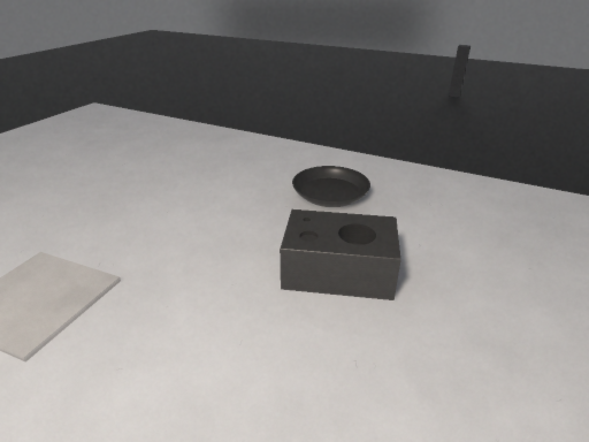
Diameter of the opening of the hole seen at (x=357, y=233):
32 mm
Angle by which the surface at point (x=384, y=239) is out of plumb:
90°
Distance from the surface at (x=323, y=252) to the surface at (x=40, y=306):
229 mm
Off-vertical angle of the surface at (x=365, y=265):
0°
